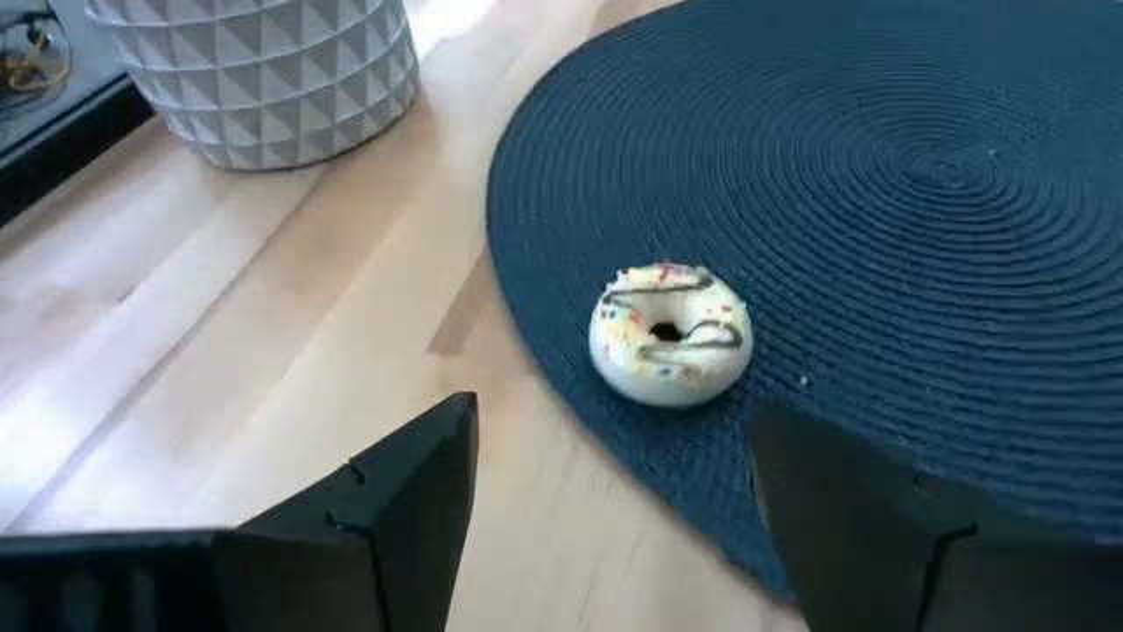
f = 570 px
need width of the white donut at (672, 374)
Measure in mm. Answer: Around 49mm
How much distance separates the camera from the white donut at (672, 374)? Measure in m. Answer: Around 0.163m
